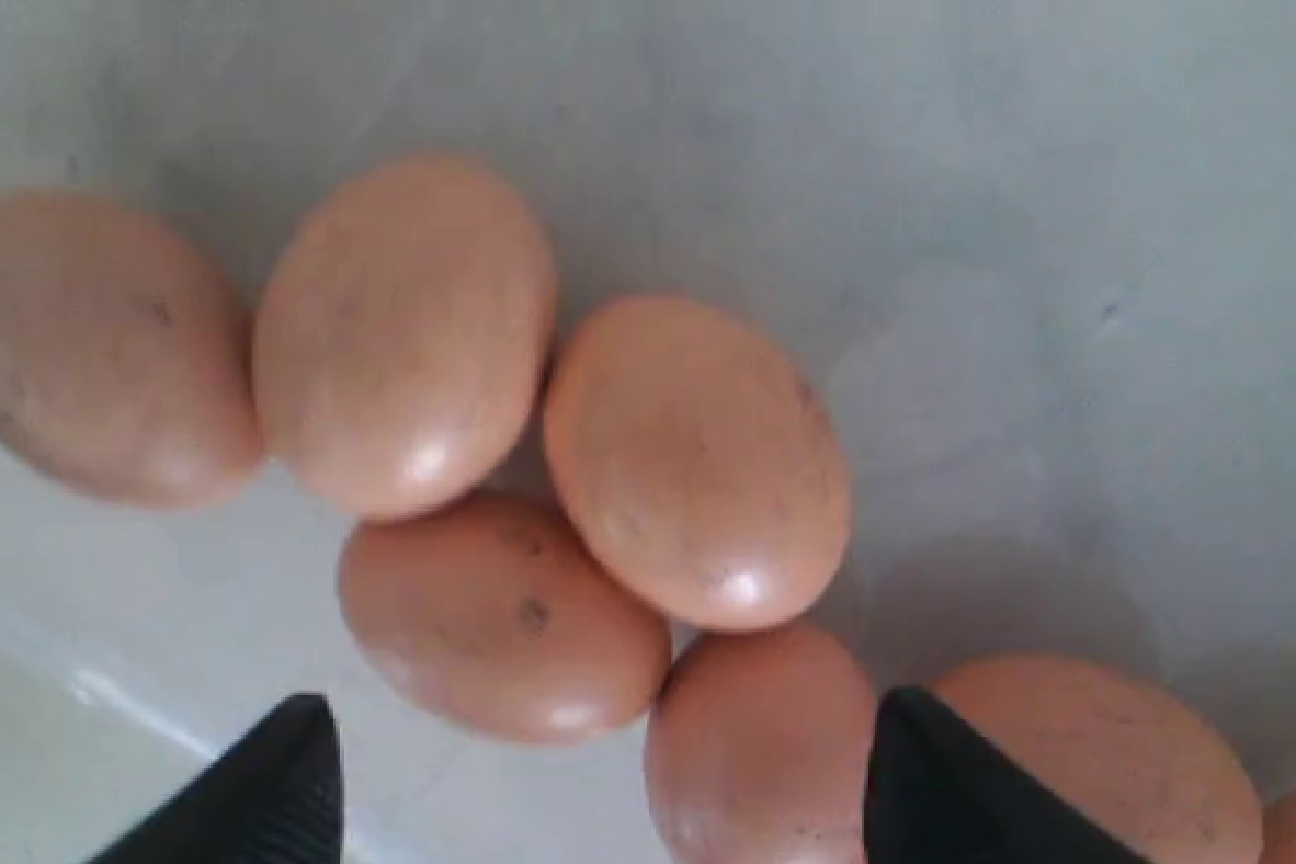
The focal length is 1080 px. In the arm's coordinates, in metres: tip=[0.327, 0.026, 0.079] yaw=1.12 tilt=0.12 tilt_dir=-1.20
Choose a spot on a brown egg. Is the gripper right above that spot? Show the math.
Brown egg: at (698, 465)
Spot straight below the gripper: (628, 578)
Gap right in the picture ~ 0.009 m
Gap up in the picture ~ 0.020 m
Picture right, in the arm's axes = (cos(yaw), sin(yaw)) = (cos(1.12), sin(1.12)) = (0.436, 0.900)
Picture up, in the arm's axes = (-sin(yaw), cos(yaw)) = (-0.900, 0.436)
Move = gap right * picture right + gap up * picture up = 0.009 * (0.436, 0.900) + 0.020 * (-0.900, 0.436) = (-0.014, 0.017) m
New position = tip + move = (0.327, 0.026) + (-0.014, 0.017) = (0.313, 0.043) m
Distance to move = sqrt((-0.014)**2 + 0.017**2) = 0.022 m
Lined up (within 0.02 m)? 0.022 >= 0.02, so no
